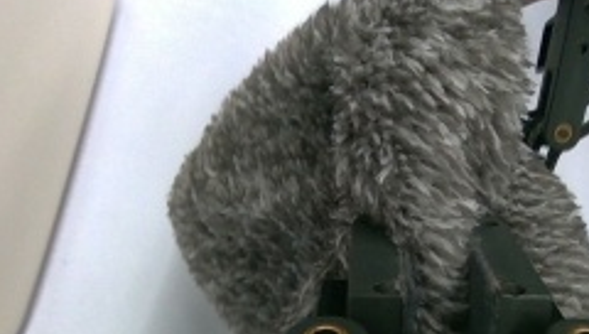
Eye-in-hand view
The cloth near column 398, row 131 has a depth from the camera of 9.1 cm.
The camera depth at the point at column 582, row 185 is 26.0 cm.
The point at column 560, row 281 lies at roughly 8.8 cm from the camera.
Checking the point at column 30, row 50 against the point at column 401, row 89, the one with less depth is the point at column 401, row 89.
Of the point at column 531, row 305 and the point at column 430, row 1, the more remote from the camera is the point at column 430, row 1.
The 3D distance between the cloth near column 398, row 131 and the point at column 531, row 305 comes to 3.6 cm.
